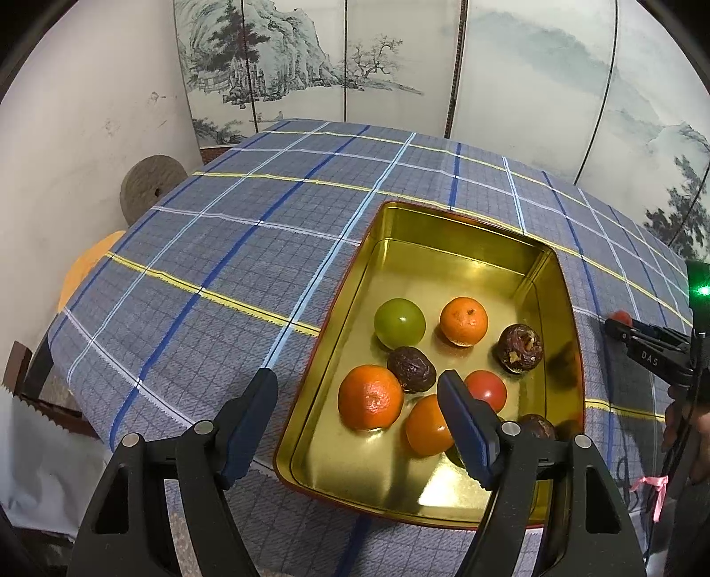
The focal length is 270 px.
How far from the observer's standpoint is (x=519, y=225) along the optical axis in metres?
0.310

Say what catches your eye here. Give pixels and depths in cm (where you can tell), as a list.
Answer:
- red tomato (488,389): 15.2 cm
- round stone disc (150,187): 106.9 cm
- painted folding screen (355,58)
- gold-lined tin (448,221): 23.5 cm

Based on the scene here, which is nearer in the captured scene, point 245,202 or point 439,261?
point 439,261

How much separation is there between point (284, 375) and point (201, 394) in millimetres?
68

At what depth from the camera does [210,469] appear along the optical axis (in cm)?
5.5

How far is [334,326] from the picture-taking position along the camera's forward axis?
7.06 inches

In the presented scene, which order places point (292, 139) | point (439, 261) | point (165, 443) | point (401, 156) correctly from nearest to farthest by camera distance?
point (165, 443) < point (439, 261) < point (401, 156) < point (292, 139)

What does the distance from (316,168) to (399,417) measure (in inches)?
14.39

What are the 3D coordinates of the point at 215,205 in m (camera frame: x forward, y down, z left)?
(0.323, -0.131, 0.194)

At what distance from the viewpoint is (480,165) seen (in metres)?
0.426

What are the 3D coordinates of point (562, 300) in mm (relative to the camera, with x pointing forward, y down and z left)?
(181, 0, -172)

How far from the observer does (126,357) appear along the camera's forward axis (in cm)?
18.3

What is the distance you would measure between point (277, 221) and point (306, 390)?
0.219 meters

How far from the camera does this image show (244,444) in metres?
0.074

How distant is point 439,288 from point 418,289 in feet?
0.065

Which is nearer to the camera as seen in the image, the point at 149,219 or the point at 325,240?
the point at 325,240

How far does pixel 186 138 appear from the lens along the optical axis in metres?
1.208

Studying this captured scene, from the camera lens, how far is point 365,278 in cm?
23.9
